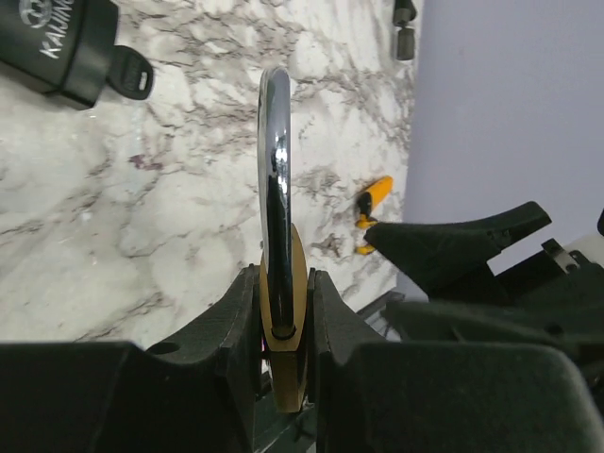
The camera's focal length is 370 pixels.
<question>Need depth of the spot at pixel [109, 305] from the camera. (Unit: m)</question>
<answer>roughly 0.232 m</answer>
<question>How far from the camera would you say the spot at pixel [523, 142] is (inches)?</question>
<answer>roughly 25.5 in</answer>
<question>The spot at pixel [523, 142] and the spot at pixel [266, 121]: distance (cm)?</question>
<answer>roughly 69.8 cm</answer>
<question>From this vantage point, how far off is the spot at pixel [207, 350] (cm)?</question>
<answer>roughly 7.1 cm</answer>
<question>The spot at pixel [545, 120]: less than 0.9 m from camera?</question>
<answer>yep</answer>
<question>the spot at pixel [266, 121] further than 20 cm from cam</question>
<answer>nope</answer>
